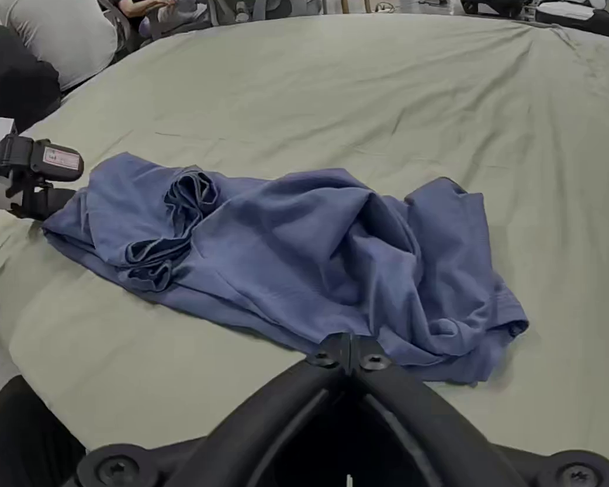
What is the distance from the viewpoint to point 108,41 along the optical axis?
1085 mm

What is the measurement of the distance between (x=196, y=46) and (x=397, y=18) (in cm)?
63.7

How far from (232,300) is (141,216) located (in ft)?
0.40

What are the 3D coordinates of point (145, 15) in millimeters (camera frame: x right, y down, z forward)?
(-934, -1187, 1418)

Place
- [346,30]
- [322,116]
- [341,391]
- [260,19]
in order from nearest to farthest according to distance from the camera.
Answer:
[341,391] → [322,116] → [346,30] → [260,19]

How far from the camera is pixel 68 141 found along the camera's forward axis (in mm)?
554

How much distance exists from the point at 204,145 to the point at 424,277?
1.063 feet

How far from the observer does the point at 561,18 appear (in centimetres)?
160.1

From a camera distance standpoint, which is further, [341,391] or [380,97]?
[380,97]

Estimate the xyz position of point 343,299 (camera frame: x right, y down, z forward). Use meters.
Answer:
(0.023, 0.034, 0.198)

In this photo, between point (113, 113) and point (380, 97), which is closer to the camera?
point (380, 97)

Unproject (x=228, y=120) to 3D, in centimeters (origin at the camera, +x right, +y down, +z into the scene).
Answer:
(-11.0, -16.8, 43.8)

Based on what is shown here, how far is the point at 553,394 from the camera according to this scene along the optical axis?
0.14 metres

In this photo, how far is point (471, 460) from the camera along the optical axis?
5.1 cm

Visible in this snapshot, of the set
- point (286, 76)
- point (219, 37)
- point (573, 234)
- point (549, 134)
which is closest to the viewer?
point (573, 234)

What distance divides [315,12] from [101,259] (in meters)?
1.49

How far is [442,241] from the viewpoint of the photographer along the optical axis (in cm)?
18.9

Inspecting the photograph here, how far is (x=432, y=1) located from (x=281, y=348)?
15.119ft

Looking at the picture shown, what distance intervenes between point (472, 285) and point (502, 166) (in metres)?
0.17

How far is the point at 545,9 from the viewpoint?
5.515 ft

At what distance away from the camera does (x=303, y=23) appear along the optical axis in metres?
0.88

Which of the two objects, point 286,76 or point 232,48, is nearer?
point 286,76

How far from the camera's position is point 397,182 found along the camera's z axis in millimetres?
285
